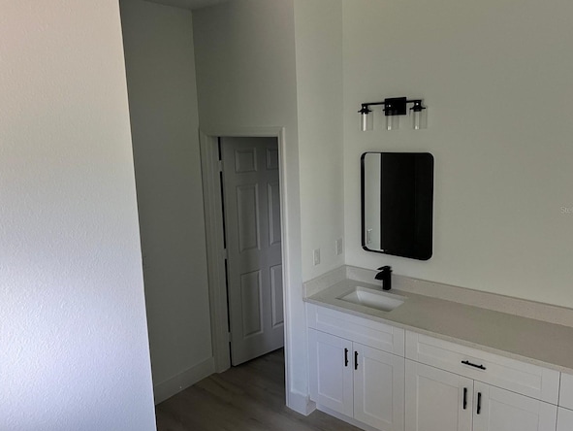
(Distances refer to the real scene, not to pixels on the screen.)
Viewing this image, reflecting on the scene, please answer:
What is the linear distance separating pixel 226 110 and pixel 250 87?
0.28 meters

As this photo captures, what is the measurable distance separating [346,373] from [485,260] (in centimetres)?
113

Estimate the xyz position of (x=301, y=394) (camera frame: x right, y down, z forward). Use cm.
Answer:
(10, 126, 345)

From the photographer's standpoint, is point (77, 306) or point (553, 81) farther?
point (553, 81)

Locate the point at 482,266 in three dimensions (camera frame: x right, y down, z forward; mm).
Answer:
(1208, 314, 3005)

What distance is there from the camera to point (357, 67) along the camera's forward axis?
131 inches

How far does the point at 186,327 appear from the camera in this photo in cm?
380

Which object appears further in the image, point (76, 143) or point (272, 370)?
point (272, 370)

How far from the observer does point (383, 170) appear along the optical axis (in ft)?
10.9

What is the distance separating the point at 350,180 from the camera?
3501 mm

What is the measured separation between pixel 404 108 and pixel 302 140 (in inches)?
27.1

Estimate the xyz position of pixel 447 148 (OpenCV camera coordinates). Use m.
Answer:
(1.00, -0.42, 3.03)

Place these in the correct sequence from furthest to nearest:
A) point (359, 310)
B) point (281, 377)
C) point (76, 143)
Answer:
point (281, 377) > point (359, 310) > point (76, 143)

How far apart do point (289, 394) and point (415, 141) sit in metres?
1.98

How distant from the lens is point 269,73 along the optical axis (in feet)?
10.4

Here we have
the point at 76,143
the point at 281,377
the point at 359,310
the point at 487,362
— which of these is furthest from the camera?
the point at 281,377

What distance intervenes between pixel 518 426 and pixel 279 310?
233 cm

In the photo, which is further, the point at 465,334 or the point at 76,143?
the point at 465,334

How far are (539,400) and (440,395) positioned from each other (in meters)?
0.53

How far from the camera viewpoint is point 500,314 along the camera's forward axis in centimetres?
291

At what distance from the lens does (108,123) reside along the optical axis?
141 cm

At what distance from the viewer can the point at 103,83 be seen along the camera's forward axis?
1.40 m

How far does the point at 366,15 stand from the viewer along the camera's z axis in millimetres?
3222
